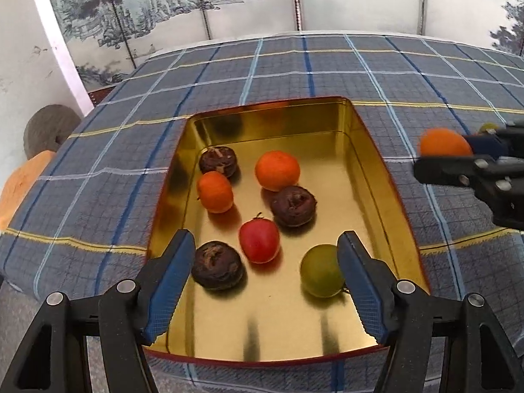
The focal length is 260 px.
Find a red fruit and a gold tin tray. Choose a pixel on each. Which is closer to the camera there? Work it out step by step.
Red fruit: at (259, 235), depth ≈ 18.3 cm
Gold tin tray: at (267, 319), depth ≈ 16.2 cm
Compare the depths: 16.2 < 18.3
Closer: gold tin tray
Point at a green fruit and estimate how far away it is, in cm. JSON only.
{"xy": [319, 270], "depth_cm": 15.6}
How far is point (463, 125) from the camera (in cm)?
27.6
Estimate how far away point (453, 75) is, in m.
0.380
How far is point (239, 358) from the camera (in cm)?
14.3
